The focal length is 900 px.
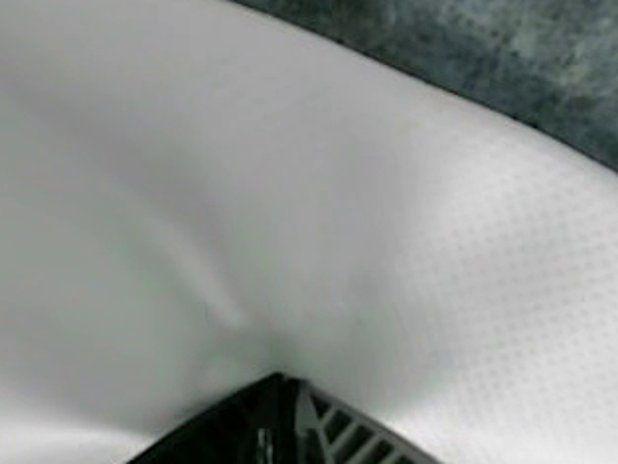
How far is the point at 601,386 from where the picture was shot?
14.2cm

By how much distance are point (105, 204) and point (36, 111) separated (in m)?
0.017

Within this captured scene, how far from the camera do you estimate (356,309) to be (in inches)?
5.44

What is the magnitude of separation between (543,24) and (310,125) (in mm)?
35

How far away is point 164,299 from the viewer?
0.142 metres

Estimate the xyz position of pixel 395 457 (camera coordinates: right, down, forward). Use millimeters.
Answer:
(11, 28, 112)

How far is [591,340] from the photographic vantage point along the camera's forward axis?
139 mm

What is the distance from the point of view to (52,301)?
14.1cm

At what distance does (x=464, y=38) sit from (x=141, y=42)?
0.146 feet

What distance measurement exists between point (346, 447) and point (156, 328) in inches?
1.60

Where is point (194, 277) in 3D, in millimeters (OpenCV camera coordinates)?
(-18, 7, 139)

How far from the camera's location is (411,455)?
0.371 ft

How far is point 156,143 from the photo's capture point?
0.130m

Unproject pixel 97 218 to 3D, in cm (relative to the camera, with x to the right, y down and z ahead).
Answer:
(-3.2, -0.2, 13.7)

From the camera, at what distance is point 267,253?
13.6 centimetres

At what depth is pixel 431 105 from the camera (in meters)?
0.122

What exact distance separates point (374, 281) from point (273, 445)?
29mm

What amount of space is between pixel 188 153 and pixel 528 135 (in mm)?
48
